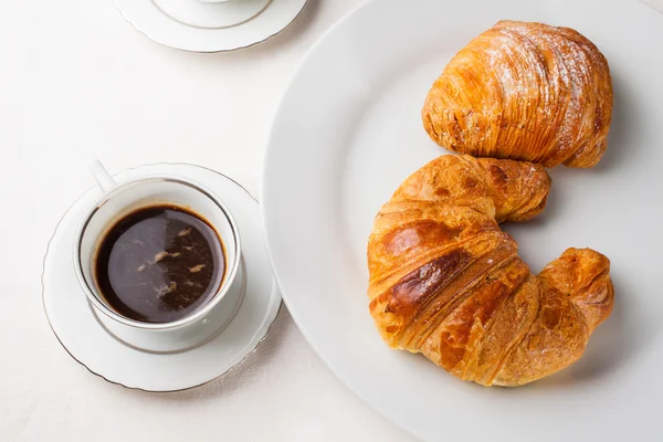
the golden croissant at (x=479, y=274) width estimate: 13 centimetres
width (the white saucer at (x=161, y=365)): 12 centimetres
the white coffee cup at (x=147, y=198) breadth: 9 centimetres
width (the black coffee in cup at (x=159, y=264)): 7 centimetres
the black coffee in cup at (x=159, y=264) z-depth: 58 centimetres
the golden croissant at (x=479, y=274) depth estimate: 59 centimetres
